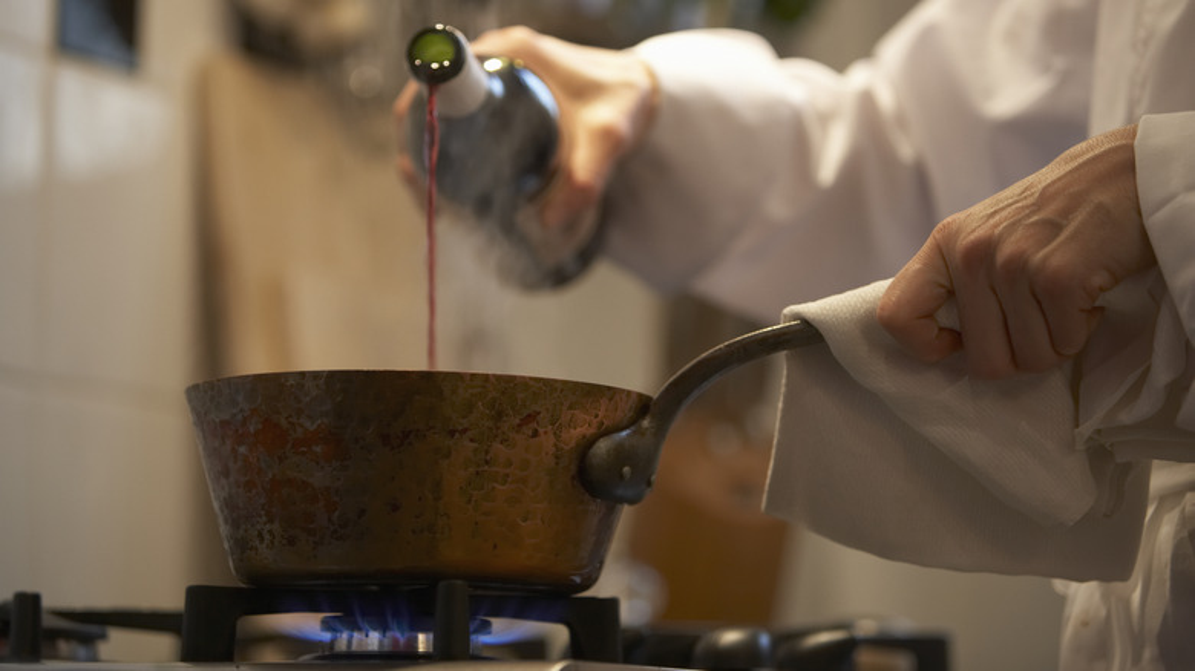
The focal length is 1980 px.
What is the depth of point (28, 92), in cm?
118.6
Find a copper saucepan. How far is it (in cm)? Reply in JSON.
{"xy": [435, 469], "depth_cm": 77.3}
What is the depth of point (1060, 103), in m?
1.103
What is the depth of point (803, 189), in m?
1.210
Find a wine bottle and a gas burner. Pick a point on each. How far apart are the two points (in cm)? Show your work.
Wine bottle: at (497, 153), depth ~ 100.0 cm
Gas burner: at (400, 621), depth ~ 80.6 cm
Offset across the image ~ 21.0 cm
Depth offset = 100.0 - 80.6 = 19.4 cm
Straight-line distance = sqrt(offset across the image**2 + depth offset**2) = sqrt(21.0**2 + 19.4**2) = 28.6 cm
